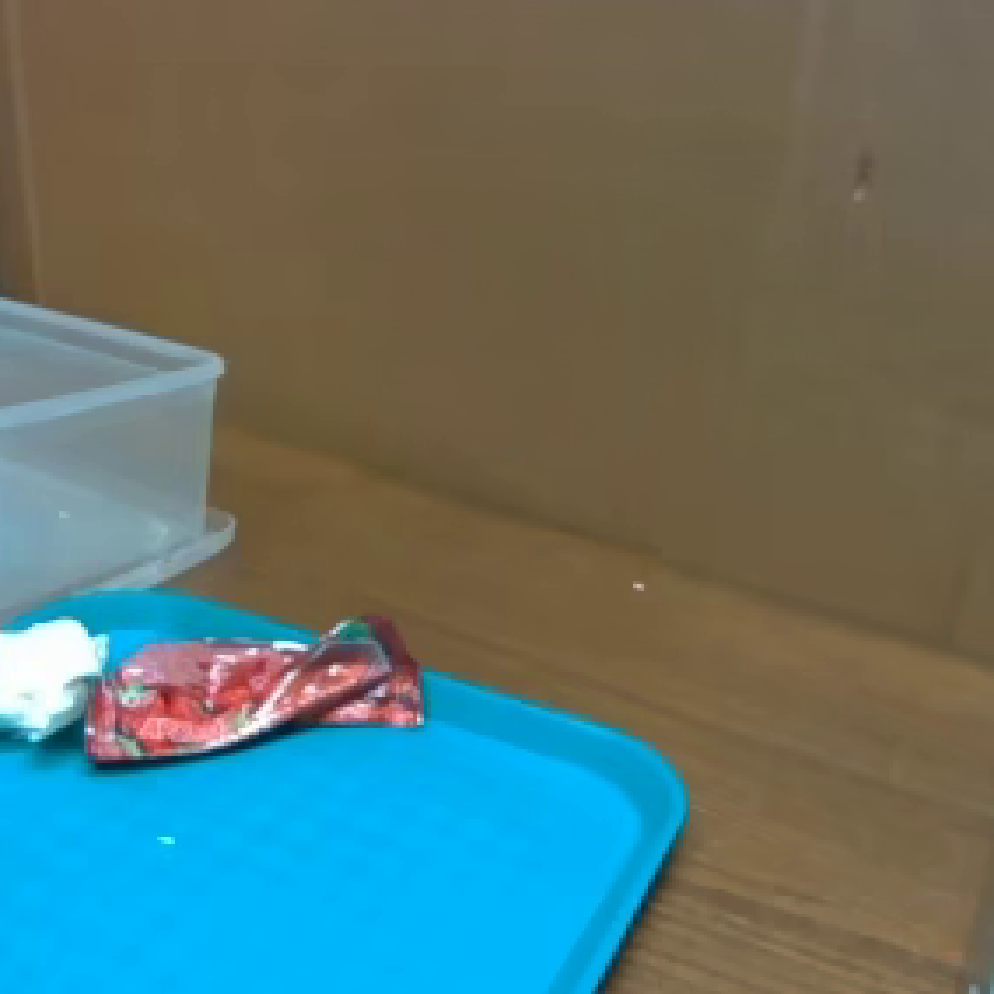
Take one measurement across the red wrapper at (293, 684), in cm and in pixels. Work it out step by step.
Actual size ≈ 13.2 cm
Edges: (88, 712), (417, 668)
Size in pixels = √((417 − 88)² + (712 − 668)²) = 332 px
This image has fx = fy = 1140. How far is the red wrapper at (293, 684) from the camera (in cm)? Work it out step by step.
Depth = focal length × actual size / size in pixels = 1140 × 13.2 / 332 = 45.3 cm
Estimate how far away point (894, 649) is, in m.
0.615
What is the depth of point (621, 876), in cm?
40.3
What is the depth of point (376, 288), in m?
0.743
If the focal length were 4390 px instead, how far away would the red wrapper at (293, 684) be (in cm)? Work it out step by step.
Depth = focal length × actual size / size in pixels = 4390 × 13.2 / 332 = 174.5 cm
